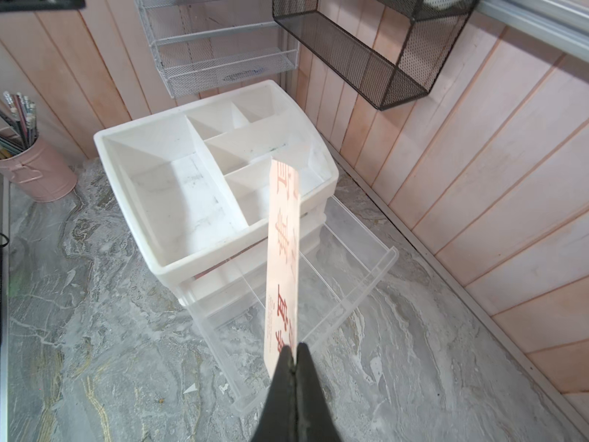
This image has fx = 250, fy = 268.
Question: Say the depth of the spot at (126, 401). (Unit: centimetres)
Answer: 36.7

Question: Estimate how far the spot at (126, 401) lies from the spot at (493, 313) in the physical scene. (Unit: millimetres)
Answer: 653

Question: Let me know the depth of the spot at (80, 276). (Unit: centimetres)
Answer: 45.9

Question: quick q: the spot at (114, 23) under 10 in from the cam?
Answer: No.

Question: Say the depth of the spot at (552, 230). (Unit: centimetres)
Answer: 36.4

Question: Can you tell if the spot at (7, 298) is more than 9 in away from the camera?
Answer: Yes.

